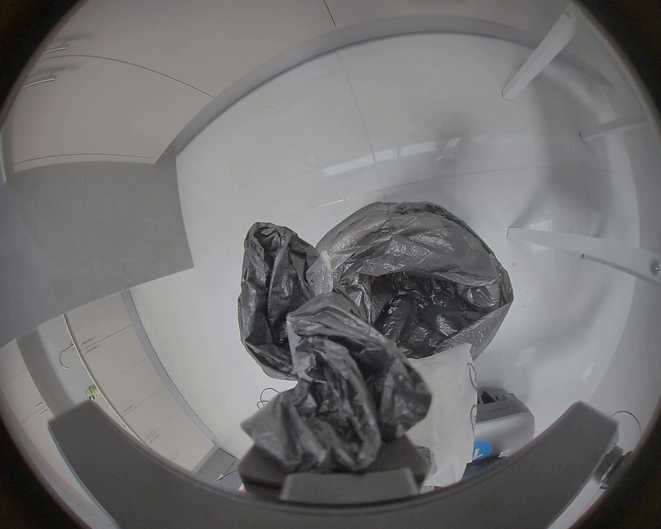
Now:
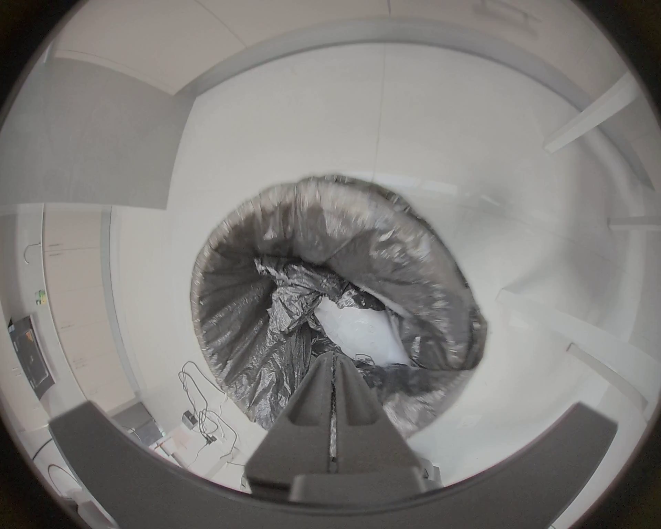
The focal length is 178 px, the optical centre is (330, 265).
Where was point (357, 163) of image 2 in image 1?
[362, 169]
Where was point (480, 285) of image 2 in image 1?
[490, 230]
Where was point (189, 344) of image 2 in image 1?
[261, 374]
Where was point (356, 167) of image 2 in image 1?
[362, 172]
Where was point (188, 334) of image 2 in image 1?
[258, 365]
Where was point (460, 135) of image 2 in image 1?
[434, 116]
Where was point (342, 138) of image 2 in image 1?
[341, 152]
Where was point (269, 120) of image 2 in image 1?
[265, 155]
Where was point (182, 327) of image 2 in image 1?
[249, 361]
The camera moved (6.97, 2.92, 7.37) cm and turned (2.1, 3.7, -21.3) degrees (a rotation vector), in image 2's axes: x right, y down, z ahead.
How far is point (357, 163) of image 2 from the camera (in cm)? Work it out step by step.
Same point in image 1: (362, 169)
Lens distortion: too large to triangulate
Depth ~ 32.2 cm
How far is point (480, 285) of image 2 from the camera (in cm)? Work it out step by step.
Same point in image 1: (490, 230)
Lens distortion: too large to triangulate
Depth ~ 27.6 cm
